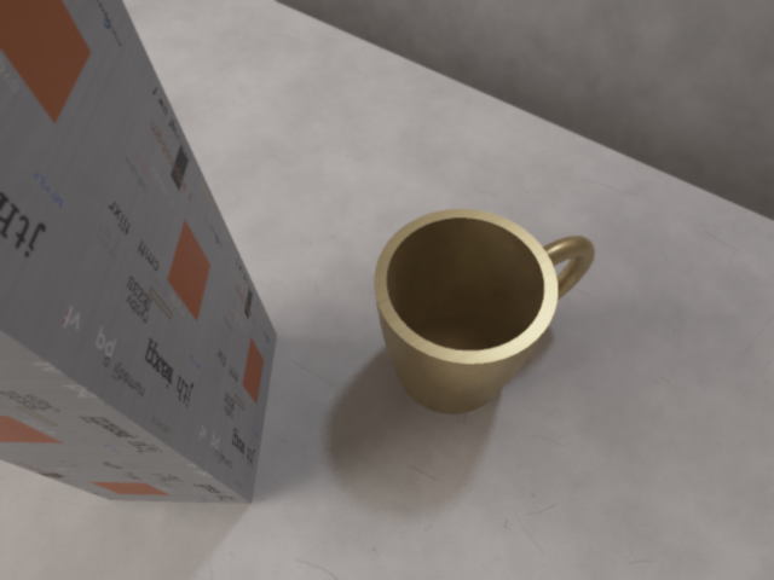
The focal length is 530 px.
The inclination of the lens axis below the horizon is 59°.
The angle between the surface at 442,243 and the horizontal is 87°.
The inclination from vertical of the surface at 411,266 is 3°.
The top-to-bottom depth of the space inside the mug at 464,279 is 78 millimeters.
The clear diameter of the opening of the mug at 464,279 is 63 millimeters.
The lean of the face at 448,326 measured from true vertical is 90°.
